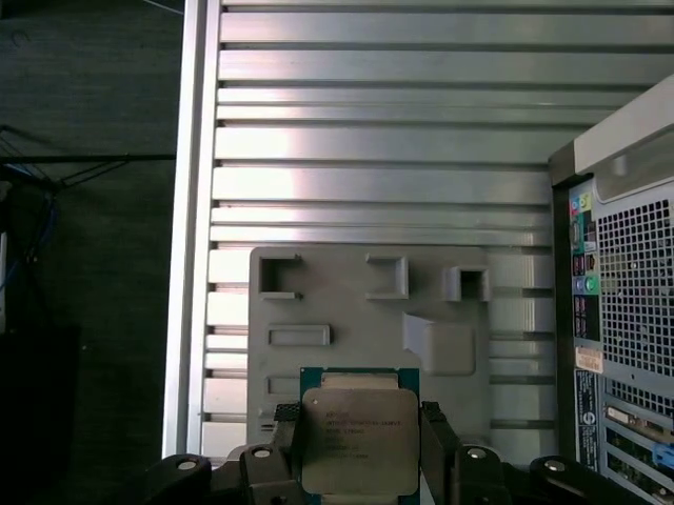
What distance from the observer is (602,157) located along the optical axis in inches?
11.82

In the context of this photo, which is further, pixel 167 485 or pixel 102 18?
pixel 102 18

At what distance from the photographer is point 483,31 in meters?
0.41

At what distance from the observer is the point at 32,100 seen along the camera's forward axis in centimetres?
130.9

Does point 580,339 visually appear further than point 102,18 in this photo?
No

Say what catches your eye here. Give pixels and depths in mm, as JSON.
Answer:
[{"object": "grey holder tray", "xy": [349, 309], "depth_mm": 381}, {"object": "cpu", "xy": [359, 418], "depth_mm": 151}, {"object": "slatted worktop", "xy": [370, 158], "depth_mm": 399}, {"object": "computer case", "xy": [621, 274], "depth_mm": 302}]

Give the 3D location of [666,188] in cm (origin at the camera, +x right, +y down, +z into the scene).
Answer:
(20.8, -4.3, 25.9)

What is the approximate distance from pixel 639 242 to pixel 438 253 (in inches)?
6.00

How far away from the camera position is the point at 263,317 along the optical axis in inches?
15.02

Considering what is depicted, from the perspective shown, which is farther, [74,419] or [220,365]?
[74,419]

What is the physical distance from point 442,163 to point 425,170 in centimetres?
1.8

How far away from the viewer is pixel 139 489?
0.09m

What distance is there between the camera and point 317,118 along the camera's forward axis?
0.40 meters

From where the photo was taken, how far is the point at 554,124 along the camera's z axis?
1.303ft

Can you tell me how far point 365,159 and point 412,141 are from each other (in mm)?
48

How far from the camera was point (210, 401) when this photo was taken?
384 mm

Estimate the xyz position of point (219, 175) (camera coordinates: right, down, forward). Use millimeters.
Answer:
(-111, -79, 401)

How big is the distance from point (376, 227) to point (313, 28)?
20.8 cm
